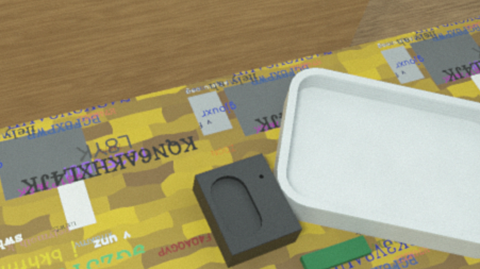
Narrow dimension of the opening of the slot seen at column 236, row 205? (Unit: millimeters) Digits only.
37

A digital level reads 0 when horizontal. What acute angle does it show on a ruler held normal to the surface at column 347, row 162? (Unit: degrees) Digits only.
90

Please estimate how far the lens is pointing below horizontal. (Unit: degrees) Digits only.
56

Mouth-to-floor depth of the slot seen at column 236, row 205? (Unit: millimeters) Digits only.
6

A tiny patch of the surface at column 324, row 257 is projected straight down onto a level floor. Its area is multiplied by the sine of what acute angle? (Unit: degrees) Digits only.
90

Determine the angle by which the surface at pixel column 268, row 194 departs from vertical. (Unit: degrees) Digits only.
90

